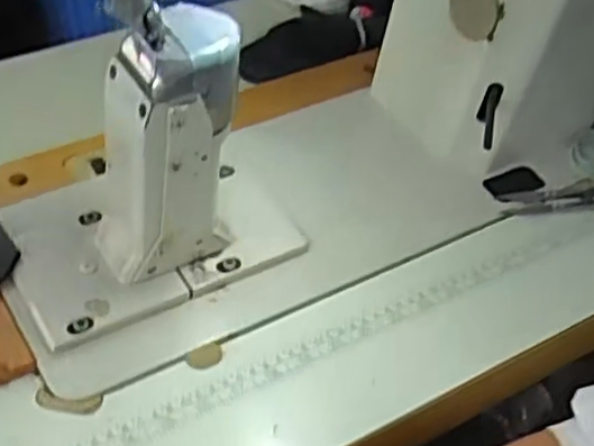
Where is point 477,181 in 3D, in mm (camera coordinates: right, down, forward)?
(147, -33, 666)

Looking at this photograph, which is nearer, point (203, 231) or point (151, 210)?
point (151, 210)

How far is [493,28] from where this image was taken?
0.581 m

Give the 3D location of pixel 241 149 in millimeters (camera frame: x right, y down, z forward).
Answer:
(-43, -57, 627)

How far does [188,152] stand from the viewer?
0.475m

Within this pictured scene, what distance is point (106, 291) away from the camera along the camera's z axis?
526mm

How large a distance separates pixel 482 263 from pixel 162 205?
0.820 feet

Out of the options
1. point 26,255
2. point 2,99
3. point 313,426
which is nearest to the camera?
point 313,426

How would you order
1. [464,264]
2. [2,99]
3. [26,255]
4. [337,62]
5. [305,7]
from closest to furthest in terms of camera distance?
[26,255] < [464,264] < [2,99] < [337,62] < [305,7]

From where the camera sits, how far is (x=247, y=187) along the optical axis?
2.041 ft

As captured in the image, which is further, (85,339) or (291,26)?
(291,26)

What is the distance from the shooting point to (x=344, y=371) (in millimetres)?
509

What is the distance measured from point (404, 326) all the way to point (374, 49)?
323 millimetres

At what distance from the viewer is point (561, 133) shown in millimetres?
704

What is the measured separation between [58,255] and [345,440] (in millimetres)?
235

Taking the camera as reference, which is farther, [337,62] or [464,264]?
[337,62]

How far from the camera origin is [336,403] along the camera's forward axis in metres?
0.489

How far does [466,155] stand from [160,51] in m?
0.308

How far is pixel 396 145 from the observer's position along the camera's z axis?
66.9 cm

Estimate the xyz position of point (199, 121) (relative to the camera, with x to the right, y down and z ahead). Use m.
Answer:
(-0.057, -0.058, 0.463)

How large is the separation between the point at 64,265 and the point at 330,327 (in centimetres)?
18.8

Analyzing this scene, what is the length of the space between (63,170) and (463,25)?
12.57 inches

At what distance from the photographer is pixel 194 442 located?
0.463 m
